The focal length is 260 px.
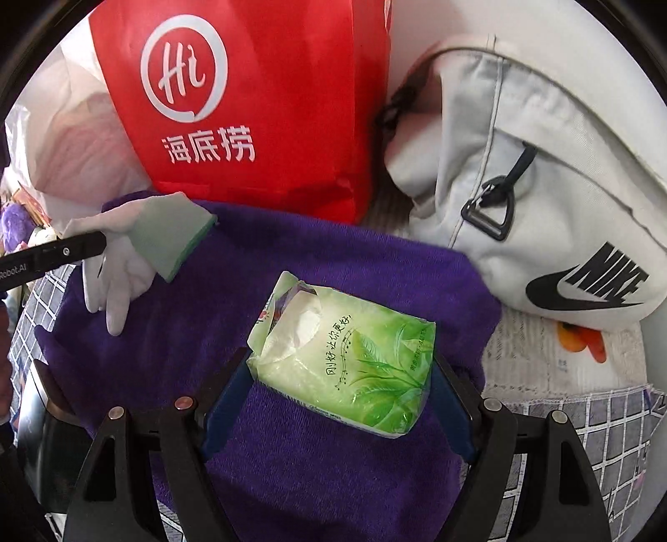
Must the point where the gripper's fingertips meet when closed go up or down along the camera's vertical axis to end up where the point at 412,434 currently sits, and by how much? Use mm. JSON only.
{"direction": "down", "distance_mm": 47}

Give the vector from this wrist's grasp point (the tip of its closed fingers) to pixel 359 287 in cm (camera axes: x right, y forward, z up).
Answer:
(1.3, 4.6, 3.4)

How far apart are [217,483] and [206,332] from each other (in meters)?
0.106

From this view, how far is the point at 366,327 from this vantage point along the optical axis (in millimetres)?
107

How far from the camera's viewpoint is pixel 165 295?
181mm

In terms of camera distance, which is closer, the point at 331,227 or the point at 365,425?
the point at 365,425

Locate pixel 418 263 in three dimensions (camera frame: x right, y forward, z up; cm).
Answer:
(5.2, 16.2, 1.3)

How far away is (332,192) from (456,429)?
0.154m

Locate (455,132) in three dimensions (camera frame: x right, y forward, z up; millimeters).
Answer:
(69, 121, 89)

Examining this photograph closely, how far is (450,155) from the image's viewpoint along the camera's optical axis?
0.437 feet

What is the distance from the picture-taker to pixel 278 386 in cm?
9.5

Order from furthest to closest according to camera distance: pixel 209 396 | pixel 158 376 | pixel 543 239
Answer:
pixel 158 376 → pixel 543 239 → pixel 209 396

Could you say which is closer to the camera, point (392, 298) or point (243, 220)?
point (392, 298)

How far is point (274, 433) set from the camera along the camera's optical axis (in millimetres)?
130

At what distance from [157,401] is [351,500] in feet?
0.470

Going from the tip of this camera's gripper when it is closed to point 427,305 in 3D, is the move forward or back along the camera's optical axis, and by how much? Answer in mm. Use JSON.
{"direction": "forward", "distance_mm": 24}

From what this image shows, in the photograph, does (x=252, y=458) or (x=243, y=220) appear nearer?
(x=252, y=458)

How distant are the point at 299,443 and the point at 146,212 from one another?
0.190 m

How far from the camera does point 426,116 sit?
0.470 feet

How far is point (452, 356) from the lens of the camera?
0.414 feet

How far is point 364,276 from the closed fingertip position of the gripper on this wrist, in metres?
0.065

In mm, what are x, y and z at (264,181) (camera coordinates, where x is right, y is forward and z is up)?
(-54, 168, 74)

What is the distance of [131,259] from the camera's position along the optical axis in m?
0.163

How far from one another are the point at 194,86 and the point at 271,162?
0.080m

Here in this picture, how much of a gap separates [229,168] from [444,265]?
0.547ft

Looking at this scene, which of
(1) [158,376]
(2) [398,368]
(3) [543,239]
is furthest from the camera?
(1) [158,376]

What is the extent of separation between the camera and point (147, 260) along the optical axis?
0.563 ft
